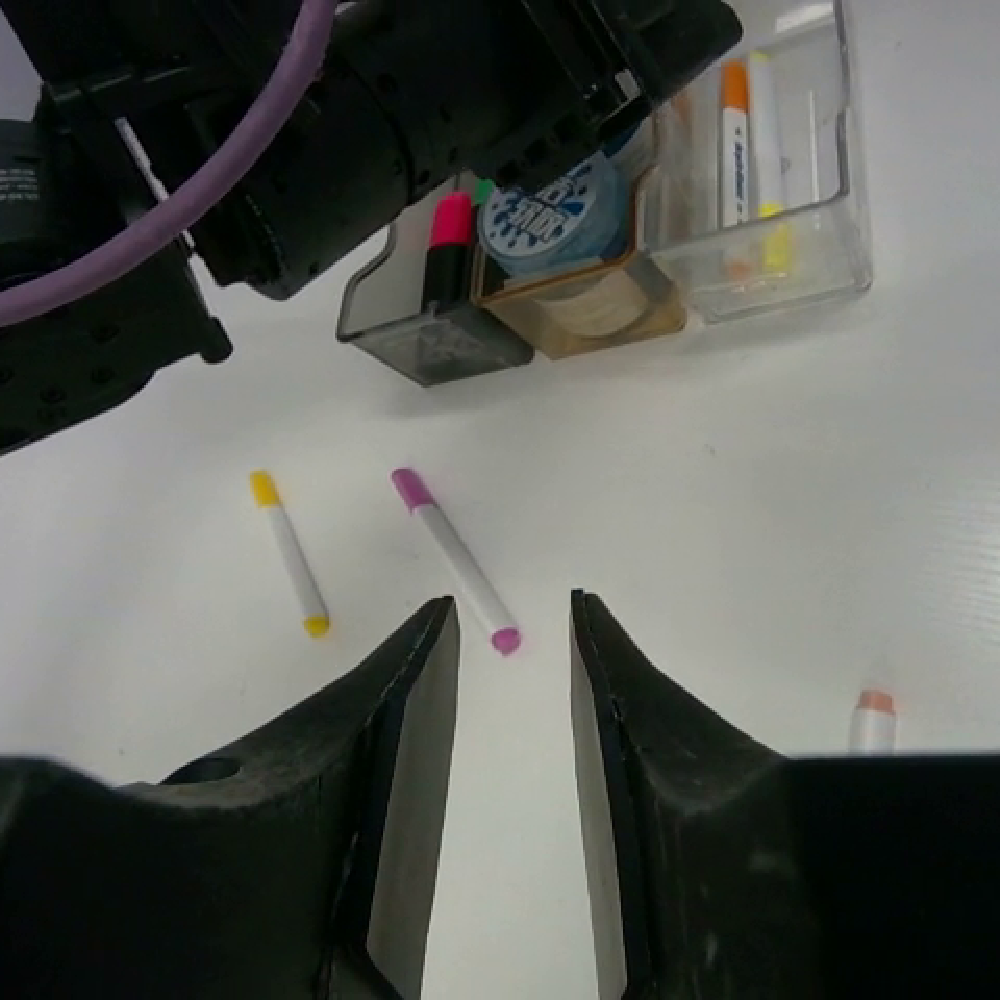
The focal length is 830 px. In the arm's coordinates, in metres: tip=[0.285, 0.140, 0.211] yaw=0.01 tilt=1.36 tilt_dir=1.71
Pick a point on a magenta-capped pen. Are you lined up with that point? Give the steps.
Magenta-capped pen: pixel (453, 561)
Spot straight below the gripper: (803, 754)
Offset right in the picture: about -0.148 m
Offset up in the picture: about 0.102 m
Picture right, in the arm's axes = (cos(yaw), sin(yaw)) = (cos(0.01), sin(0.01)) = (1.000, 0.010)
Picture up, in the arm's axes = (-sin(yaw), cos(yaw)) = (-0.010, 1.000)
Move = offset right * picture right + offset up * picture up = -0.148 * (1.000, 0.010) + 0.102 * (-0.010, 1.000) = (-0.149, 0.101) m
Target = tip + move = (0.285, 0.140) + (-0.149, 0.101) = (0.136, 0.241) m
Length of the move = sqrt((-0.149)^2 + 0.101^2) = 0.180 m
Lined up (within 0.02 m)? 0.180 >= 0.02, so no
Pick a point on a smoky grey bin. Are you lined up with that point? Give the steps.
Smoky grey bin: pixel (403, 336)
Spot straight below the gripper: (803, 754)
Offset right in the picture: about -0.142 m
Offset up in the picture: about 0.198 m
Picture right, in the arm's axes = (cos(yaw), sin(yaw)) = (cos(0.01), sin(0.01)) = (1.000, 0.010)
Picture up, in the arm's axes = (-sin(yaw), cos(yaw)) = (-0.010, 1.000)
Move = offset right * picture right + offset up * picture up = -0.142 * (1.000, 0.010) + 0.198 * (-0.010, 1.000) = (-0.144, 0.197) m
Target = tip + move = (0.285, 0.140) + (-0.144, 0.197) = (0.141, 0.337) m
Length of the move = sqrt((-0.144)^2 + 0.197^2) = 0.244 m
Lined up (within 0.02 m)? 0.244 >= 0.02, so no
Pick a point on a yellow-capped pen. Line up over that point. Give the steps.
Yellow-capped pen: pixel (288, 551)
Spot straight below the gripper: (803, 754)
Offset right in the picture: about -0.265 m
Offset up in the picture: about 0.135 m
Picture right, in the arm's axes = (cos(yaw), sin(yaw)) = (cos(0.01), sin(0.01)) = (1.000, 0.010)
Picture up, in the arm's axes = (-sin(yaw), cos(yaw)) = (-0.010, 1.000)
Move = offset right * picture right + offset up * picture up = -0.265 * (1.000, 0.010) + 0.135 * (-0.010, 1.000) = (-0.266, 0.132) m
Target = tip + move = (0.285, 0.140) + (-0.266, 0.132) = (0.019, 0.272) m
Length of the move = sqrt((-0.266)^2 + 0.132^2) = 0.297 m
Lined up to begin with (within 0.02 m)? 0.297 >= 0.02, so no
